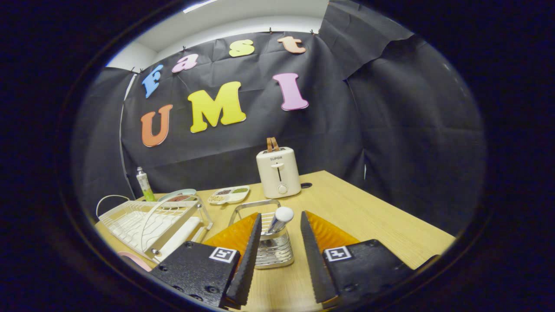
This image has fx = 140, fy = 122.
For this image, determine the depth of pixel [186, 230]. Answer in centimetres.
Roughly 24.8 cm.

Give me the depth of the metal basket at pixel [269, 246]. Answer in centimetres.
That's 14.1 cm.

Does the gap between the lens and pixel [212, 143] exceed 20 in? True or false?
True.

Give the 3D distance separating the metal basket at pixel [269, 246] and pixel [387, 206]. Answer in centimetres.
It's about 27.9 cm.

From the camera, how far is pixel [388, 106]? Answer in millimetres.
Roughly 442 mm.

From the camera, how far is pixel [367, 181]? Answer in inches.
I'd estimate 29.5 in.

